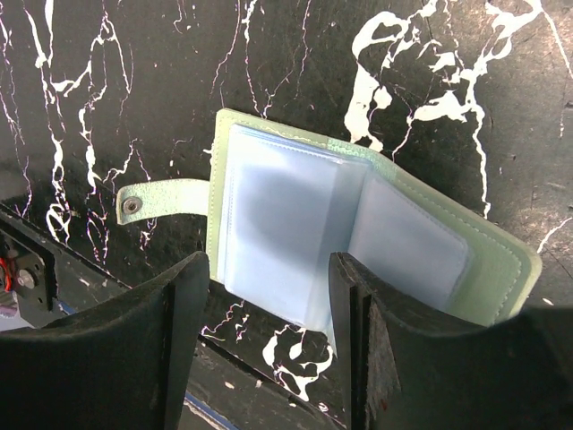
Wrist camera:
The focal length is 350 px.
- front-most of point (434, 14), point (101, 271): Point (434, 14)
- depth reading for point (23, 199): 28.7 centimetres
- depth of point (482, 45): 12.3 centimetres
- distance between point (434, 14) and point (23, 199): 32.0 centimetres
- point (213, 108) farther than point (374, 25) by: 4.4 centimetres
